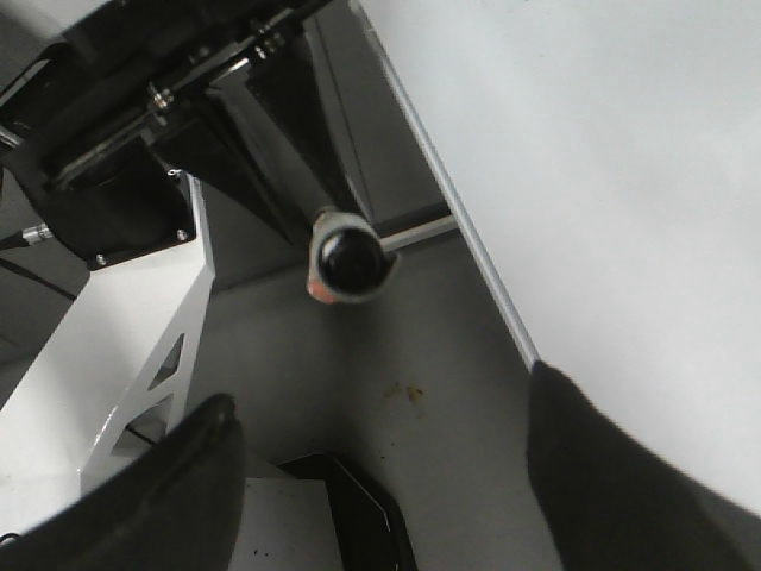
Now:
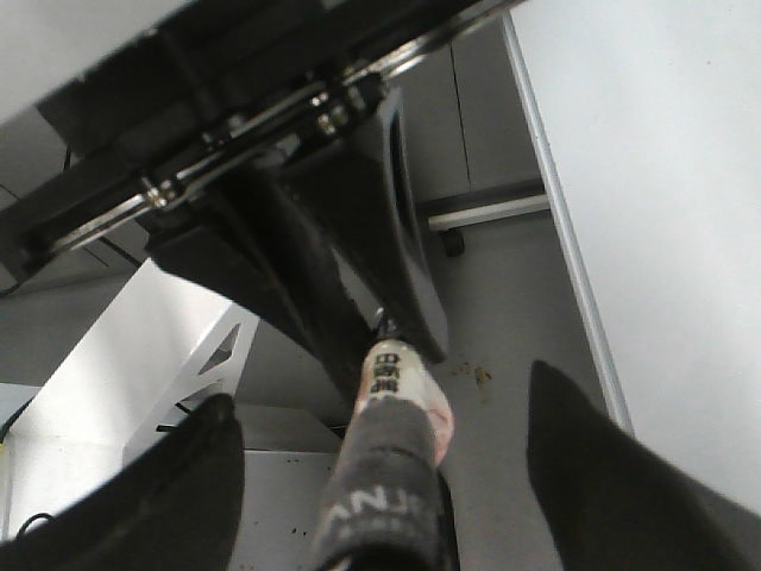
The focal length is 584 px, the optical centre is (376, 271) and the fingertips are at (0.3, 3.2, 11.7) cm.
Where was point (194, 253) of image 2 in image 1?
[194, 144]
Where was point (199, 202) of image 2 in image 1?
[187, 106]
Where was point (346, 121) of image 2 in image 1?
[283, 43]
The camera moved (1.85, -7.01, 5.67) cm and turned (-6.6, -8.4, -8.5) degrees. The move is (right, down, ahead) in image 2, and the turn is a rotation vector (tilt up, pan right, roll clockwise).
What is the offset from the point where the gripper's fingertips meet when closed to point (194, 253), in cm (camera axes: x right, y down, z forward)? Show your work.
Match in image 1: (194, 144)
Lens distortion: small
Without the rotation = (194, 144) rotated by (6.6, 8.4, 8.5) degrees = (305, 57)
Disparity in y = 57 - 253 = -196 px
Pixels from centre = 57 - 271 = -214 px
Depth = (focal length * move down - pixels from centre * move ahead) / disparity = (584 * (-7.01) - (-214) * 5.67) / (-196) = (-4093.84 - (-1213.38)) / (-196) = -2880.46 / (-196) = 14.7 cm
Right of the camera = (x - centre x) * depth / focal length = (194 - 376) * 14.7 / 584 = -4.6 cm
Down from the camera = (y - centre y) * depth / focal length = (253 - 271) * 14.7 / 584 = -0.5 cm
Offset = (right, down, depth) - fingertips = (-4.6, -0.5, 14.7) - (0.3, 3.2, 11.7) = (-4.9, -3.7, 3.0) cm
Is that point where the fingertips would close? no
